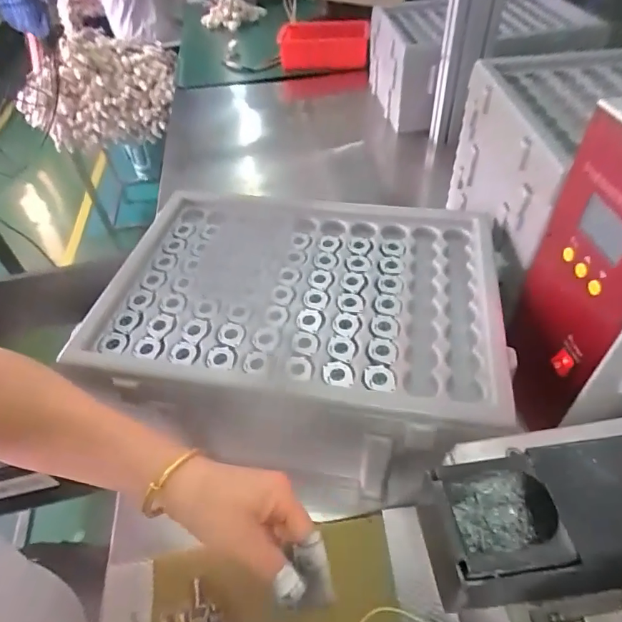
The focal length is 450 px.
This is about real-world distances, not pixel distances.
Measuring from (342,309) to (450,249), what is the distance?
158 millimetres

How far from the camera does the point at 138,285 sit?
0.478 meters

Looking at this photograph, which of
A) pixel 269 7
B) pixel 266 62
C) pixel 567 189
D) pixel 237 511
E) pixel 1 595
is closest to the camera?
pixel 1 595

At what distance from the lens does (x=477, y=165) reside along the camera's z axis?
61.6cm

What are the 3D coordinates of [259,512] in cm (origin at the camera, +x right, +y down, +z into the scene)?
(-3.3, 13.1, 29.2)

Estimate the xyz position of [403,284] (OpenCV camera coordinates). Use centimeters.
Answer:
(9.8, -2.8, 47.5)

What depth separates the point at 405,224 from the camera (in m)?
0.542

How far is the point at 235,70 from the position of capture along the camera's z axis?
1339mm

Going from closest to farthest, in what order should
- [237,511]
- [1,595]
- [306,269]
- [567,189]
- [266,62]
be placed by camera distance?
[1,595]
[237,511]
[567,189]
[306,269]
[266,62]

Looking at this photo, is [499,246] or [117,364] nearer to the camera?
[117,364]

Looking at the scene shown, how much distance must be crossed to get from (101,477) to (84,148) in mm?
1739

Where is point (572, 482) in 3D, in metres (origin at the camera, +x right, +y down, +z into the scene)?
(0.127, 0.084, 0.219)

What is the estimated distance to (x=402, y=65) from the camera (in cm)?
98.9

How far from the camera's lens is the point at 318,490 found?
47.8cm

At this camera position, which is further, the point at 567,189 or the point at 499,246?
the point at 499,246

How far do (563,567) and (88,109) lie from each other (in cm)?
172.9

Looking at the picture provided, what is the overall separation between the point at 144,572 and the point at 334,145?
1.633m

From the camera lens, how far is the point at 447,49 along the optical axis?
2.783 ft

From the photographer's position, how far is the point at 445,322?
1.429 ft

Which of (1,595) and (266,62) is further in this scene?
(266,62)

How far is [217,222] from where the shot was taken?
1.839 feet

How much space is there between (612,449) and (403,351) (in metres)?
0.195

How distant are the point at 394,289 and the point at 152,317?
24.8 centimetres
